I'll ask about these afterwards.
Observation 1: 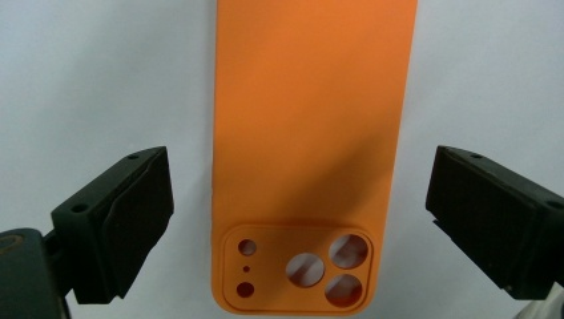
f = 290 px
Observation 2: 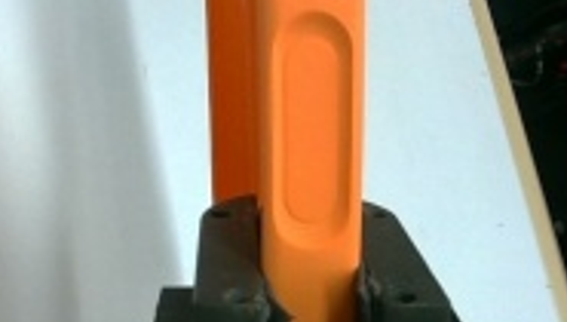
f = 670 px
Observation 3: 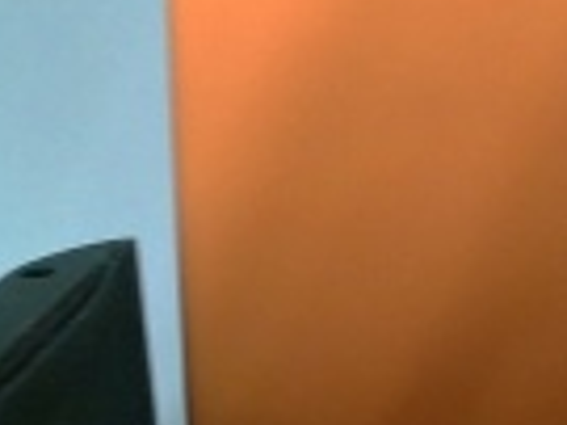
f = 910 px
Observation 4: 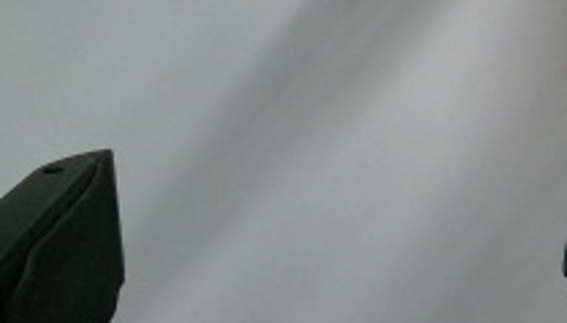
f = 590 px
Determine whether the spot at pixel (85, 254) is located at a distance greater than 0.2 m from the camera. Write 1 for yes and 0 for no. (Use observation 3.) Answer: 0
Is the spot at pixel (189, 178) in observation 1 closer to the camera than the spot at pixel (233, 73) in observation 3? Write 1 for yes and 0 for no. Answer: 0
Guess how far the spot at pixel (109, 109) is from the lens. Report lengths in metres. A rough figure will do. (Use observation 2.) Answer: About 0.20 m.
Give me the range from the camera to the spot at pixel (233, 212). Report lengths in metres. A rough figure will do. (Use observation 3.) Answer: About 0.08 m.
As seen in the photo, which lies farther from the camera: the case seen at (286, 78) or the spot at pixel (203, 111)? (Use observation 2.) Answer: The spot at pixel (203, 111).
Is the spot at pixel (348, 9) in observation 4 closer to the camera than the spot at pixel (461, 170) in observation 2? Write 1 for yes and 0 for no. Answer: 1
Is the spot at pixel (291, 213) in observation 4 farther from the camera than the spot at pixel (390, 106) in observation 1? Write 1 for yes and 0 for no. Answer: 1
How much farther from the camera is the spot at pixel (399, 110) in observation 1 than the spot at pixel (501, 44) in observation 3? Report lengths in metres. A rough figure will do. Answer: 0.04 m.
